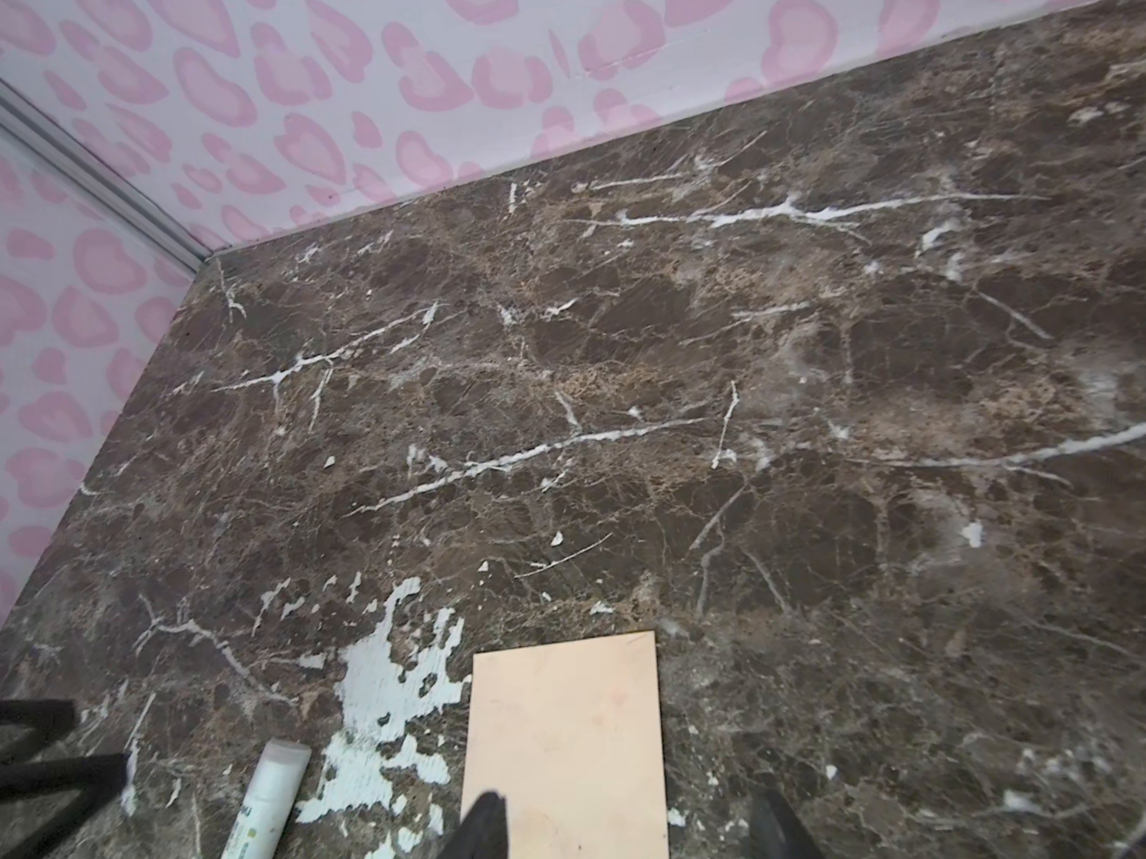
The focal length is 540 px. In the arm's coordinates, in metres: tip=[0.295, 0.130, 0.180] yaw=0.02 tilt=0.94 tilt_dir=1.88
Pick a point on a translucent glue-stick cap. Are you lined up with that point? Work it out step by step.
Translucent glue-stick cap: pixel (283, 763)
Where the gripper would land if lowered straight down: (765, 742)
Offset right in the image ≈ -0.276 m
Offset up in the image ≈ -0.010 m
Image right, in the arm's axes = (cos(yaw), sin(yaw)) = (cos(0.02), sin(0.02)) = (1.000, 0.020)
Image up, in the arm's axes = (-sin(yaw), cos(yaw)) = (-0.020, 1.000)
Move = offset right · image right + offset up · image up = -0.276 · (1.000, 0.020) + (-0.010) · (-0.020, 1.000) = (-0.276, -0.016) m
Target = tip + move = (0.295, 0.130) + (-0.276, -0.016) = (0.019, 0.114) m
Length of the move = √((-0.276)² + (-0.016)²) = 0.276 m
Lined up (within 0.02 m)? 0.276 ≥ 0.02, so no
